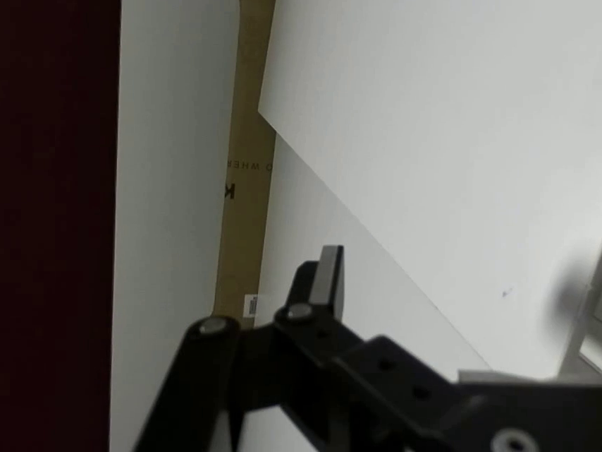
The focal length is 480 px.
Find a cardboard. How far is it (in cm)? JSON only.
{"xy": [249, 161], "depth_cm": 89.6}
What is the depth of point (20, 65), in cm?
119.8
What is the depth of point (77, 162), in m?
1.281
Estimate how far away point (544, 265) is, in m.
0.174
